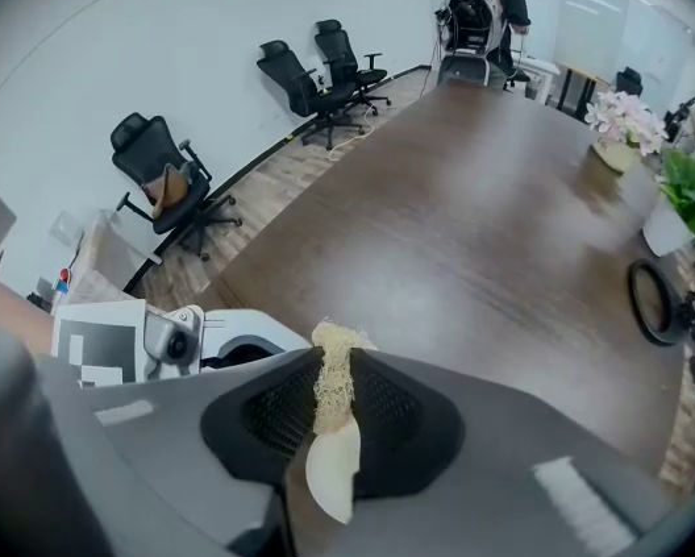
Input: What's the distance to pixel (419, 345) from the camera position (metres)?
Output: 0.202 metres
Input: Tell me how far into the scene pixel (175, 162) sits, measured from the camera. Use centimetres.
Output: 104.7 centimetres
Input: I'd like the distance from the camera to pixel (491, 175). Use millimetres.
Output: 271 millimetres
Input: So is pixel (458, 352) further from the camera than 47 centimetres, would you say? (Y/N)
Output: N
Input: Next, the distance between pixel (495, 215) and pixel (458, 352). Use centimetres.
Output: 20.0 centimetres
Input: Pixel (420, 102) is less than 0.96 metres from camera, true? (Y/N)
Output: Y
